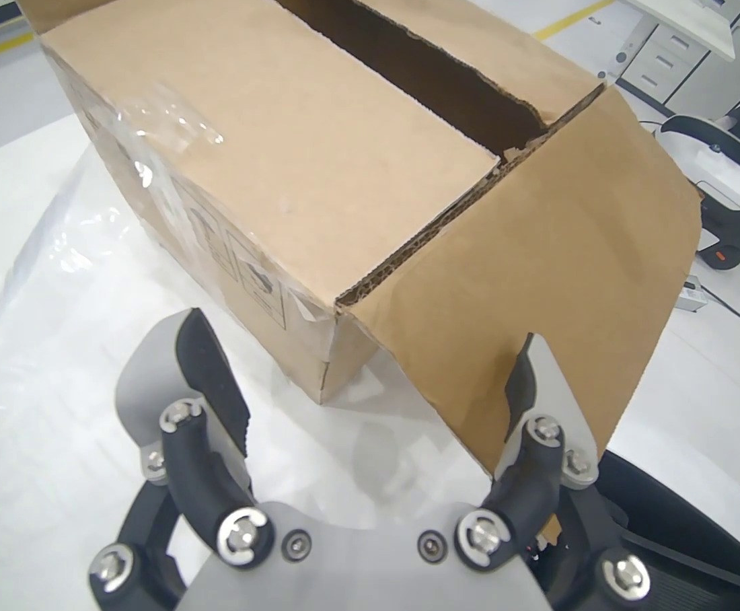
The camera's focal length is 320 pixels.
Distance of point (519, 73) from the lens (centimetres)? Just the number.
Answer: 21.3
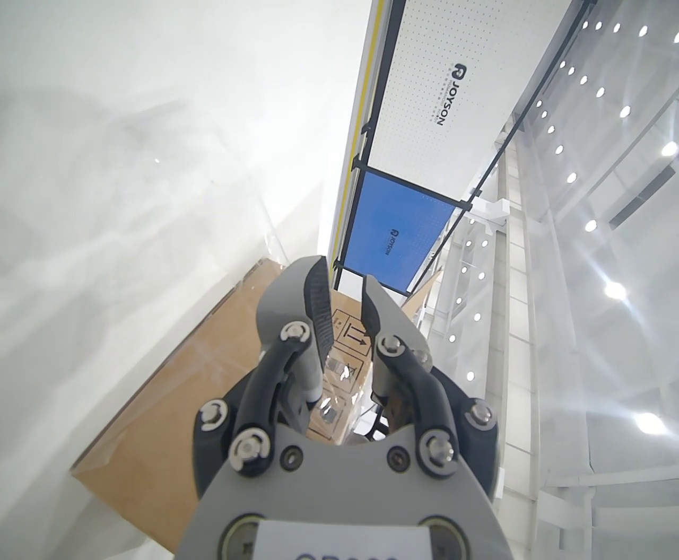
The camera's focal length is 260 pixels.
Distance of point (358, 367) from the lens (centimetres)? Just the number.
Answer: 24.7
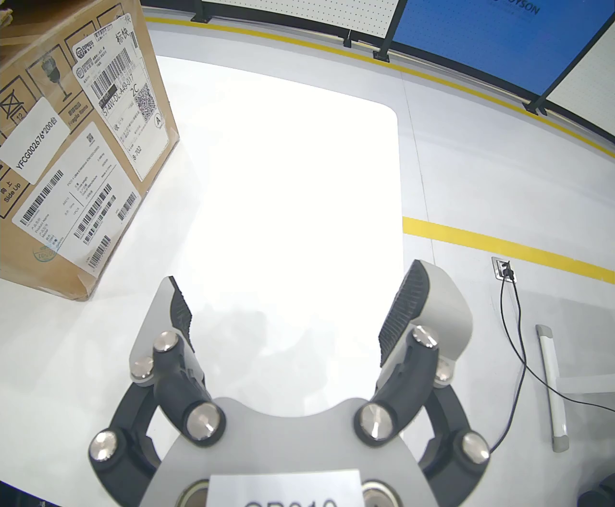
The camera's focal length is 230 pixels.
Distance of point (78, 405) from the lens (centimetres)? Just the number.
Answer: 16.8
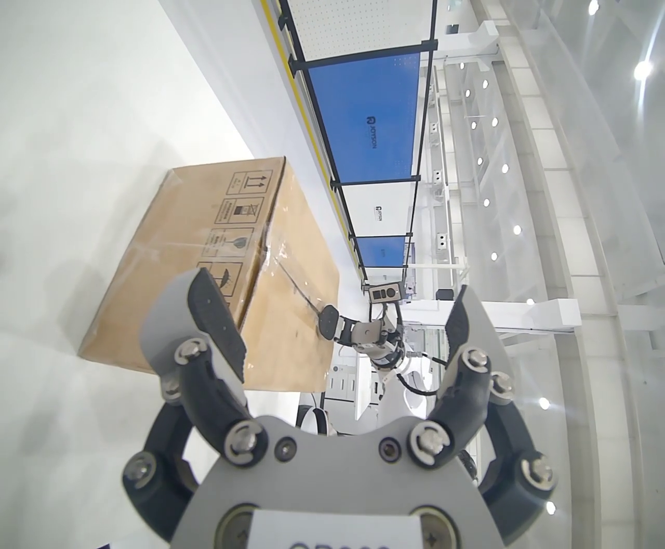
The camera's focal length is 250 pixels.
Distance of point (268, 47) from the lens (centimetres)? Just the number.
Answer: 169.0
